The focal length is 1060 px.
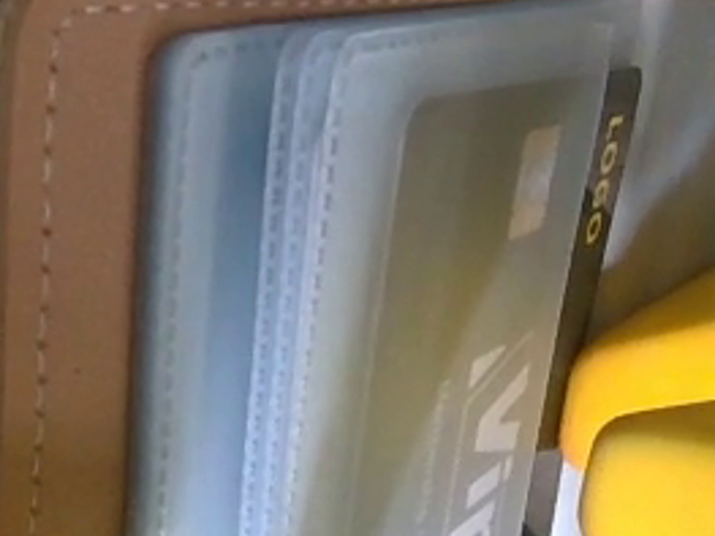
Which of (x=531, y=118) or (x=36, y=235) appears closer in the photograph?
(x=36, y=235)

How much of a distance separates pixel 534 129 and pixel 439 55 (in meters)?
0.023

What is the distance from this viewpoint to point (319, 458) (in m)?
0.096

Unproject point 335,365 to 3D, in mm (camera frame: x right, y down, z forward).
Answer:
(-2, 8, 93)

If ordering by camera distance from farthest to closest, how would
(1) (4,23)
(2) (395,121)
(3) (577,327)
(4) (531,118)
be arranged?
1. (3) (577,327)
2. (4) (531,118)
3. (2) (395,121)
4. (1) (4,23)

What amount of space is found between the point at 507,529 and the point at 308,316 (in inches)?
2.36

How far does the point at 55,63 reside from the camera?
0.069 m

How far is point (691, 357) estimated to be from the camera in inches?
5.34

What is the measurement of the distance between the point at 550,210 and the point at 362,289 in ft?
0.115

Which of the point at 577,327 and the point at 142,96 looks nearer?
the point at 142,96

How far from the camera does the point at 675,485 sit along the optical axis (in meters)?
0.110

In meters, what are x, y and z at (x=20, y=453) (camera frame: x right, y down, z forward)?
(-0.025, 0.014, 0.077)

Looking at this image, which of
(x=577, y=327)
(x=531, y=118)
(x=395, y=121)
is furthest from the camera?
(x=577, y=327)

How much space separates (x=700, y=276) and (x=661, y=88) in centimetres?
3.2

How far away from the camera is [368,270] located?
0.093 m

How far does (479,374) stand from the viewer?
117 mm

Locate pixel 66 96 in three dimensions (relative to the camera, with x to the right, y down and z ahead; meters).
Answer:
(-0.020, -0.012, 0.071)

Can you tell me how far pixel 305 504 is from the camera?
97 mm

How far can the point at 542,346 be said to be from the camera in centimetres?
12.9

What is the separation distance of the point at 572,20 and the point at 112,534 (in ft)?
0.223

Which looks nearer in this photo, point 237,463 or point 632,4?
point 237,463

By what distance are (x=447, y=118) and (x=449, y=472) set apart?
0.137 ft

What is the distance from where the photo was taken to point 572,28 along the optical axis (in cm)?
11.3
